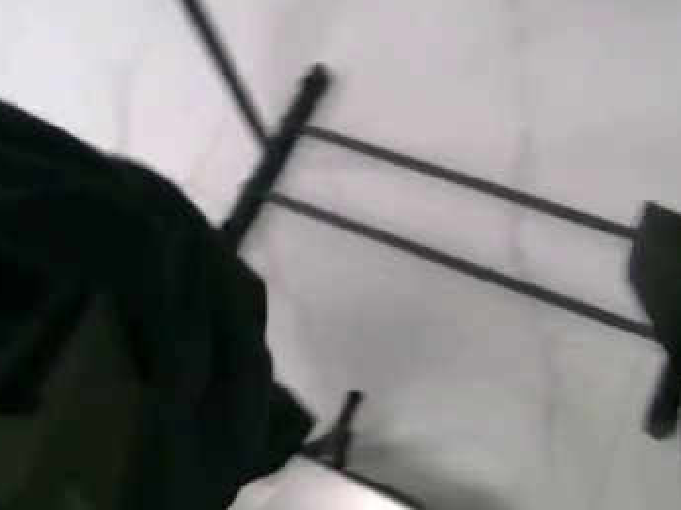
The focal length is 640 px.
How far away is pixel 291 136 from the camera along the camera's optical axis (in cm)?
112.2

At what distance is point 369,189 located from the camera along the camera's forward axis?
1.083m

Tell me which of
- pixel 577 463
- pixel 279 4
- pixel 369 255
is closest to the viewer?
pixel 577 463

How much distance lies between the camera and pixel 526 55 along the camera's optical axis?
113.2 centimetres

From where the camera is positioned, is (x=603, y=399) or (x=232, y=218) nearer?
(x=603, y=399)

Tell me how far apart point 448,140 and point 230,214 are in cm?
39.4

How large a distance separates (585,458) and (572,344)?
0.161m

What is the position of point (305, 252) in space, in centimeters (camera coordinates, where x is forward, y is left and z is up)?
(106.1, 5.8, 0.5)

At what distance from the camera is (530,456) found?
2.928 feet

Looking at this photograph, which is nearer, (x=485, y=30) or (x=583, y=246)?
(x=583, y=246)

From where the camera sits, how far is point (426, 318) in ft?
3.237

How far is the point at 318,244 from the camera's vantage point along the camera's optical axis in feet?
3.483

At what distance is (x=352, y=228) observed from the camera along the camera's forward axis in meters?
1.058

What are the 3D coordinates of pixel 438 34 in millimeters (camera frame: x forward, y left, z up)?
(1179, -184, 415)

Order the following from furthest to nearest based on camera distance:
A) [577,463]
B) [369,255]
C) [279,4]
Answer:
1. [279,4]
2. [369,255]
3. [577,463]

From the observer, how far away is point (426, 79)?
3.767ft

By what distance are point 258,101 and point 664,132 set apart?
0.715 m

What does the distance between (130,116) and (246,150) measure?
253 mm

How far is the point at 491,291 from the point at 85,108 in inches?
33.51

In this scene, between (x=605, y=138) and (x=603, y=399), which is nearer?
(x=603, y=399)

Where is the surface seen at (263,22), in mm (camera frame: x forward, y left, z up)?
(1260, 152, 463)

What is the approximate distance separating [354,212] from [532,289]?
31.6 cm

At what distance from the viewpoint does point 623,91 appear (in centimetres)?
107.5
